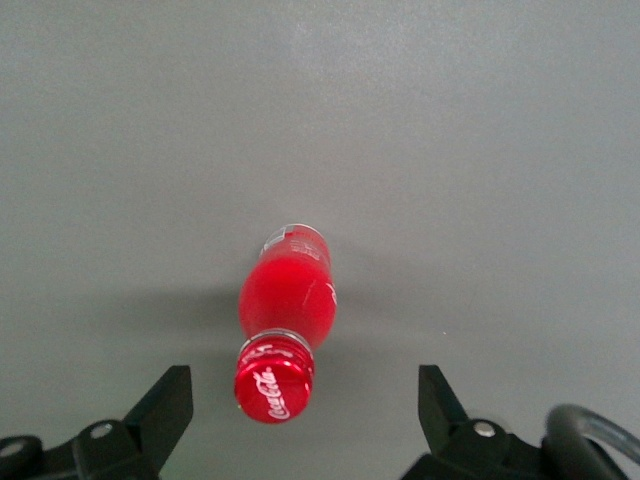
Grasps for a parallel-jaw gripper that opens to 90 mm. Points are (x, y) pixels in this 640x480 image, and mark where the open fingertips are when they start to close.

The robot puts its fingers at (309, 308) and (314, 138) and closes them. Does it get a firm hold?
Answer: No

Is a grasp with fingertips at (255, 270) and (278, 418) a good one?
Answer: Yes

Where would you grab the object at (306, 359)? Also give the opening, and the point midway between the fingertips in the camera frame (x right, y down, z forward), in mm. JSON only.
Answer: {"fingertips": [[217, 340], [337, 353]], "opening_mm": 48, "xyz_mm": [-18, 42, 154]}

